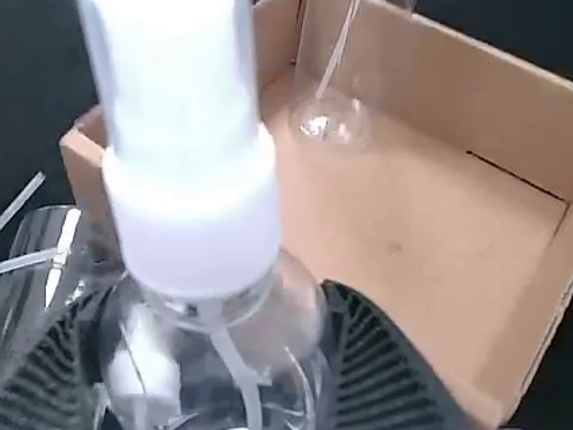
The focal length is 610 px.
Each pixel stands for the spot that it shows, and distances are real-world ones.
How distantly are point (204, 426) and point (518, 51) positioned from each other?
0.28 meters

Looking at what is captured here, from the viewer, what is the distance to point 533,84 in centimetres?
24.0

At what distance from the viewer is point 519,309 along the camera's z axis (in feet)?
0.74

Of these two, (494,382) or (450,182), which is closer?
(494,382)

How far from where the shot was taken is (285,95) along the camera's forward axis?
0.936ft

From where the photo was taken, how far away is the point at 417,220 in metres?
0.25

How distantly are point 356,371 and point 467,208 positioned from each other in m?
0.17

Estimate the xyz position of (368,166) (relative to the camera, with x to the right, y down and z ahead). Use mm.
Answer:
(34, -21, 261)

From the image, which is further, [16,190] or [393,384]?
[16,190]

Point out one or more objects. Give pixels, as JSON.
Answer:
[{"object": "capped bottle", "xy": [197, 213]}]

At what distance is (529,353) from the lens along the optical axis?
176mm

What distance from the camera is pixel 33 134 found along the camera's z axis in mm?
251

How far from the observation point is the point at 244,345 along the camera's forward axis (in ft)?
0.33

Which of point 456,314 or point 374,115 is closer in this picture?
point 456,314

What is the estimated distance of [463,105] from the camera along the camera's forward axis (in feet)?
0.85

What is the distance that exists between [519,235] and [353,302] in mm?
152

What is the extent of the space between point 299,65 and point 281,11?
0.091 feet

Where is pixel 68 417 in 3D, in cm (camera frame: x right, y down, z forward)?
(-3.4, 3.1, 9.3)
